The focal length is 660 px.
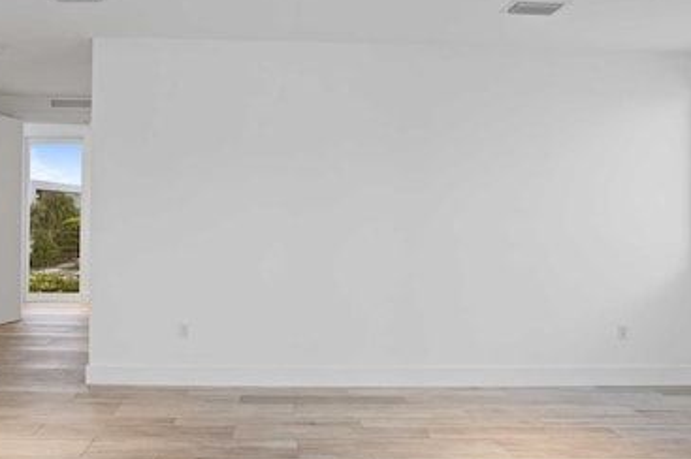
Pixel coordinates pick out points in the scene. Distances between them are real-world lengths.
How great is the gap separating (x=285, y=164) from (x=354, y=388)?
1732 millimetres

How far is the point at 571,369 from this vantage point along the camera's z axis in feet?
17.2

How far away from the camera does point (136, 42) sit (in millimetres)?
4687

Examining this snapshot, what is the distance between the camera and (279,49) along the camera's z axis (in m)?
4.86

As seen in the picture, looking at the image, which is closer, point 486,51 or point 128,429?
point 128,429

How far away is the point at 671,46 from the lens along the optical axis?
5040 mm

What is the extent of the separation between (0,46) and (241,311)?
274 cm

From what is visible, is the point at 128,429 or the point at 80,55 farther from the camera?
the point at 80,55

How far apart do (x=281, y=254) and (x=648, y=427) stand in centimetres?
260

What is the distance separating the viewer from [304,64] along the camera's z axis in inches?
193

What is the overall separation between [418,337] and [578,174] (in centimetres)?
173

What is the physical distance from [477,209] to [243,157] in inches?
71.0

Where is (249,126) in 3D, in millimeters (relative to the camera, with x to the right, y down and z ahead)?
(-721, -764, 4867)

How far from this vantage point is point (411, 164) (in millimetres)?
5056

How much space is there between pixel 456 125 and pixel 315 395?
2257mm

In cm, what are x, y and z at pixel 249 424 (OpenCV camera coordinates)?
(-59, 118, 398)

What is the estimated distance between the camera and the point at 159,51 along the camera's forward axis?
472 cm

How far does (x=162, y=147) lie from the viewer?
4771 millimetres

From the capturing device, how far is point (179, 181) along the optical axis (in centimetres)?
480

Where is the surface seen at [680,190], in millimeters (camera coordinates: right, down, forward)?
(2520, -297, 5345)
